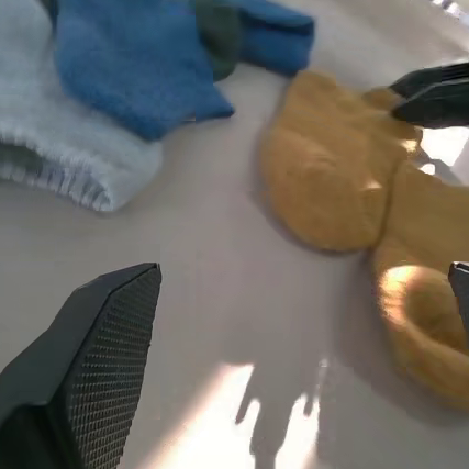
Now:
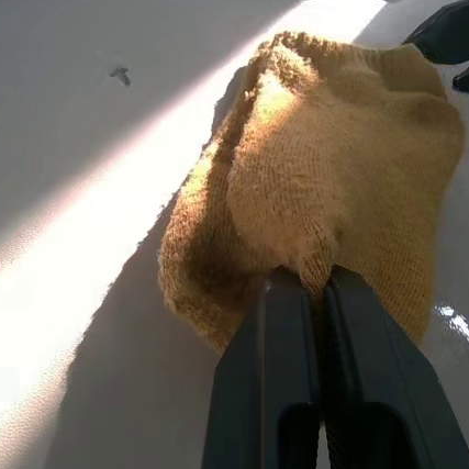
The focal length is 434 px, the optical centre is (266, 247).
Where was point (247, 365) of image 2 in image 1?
on the gripper
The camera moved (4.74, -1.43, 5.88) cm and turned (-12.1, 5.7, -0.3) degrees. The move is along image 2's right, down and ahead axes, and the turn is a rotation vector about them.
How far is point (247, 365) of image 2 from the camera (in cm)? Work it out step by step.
Match in image 1: it moves with the camera, so can't triangulate
Depth by eye ≈ 6.6 cm
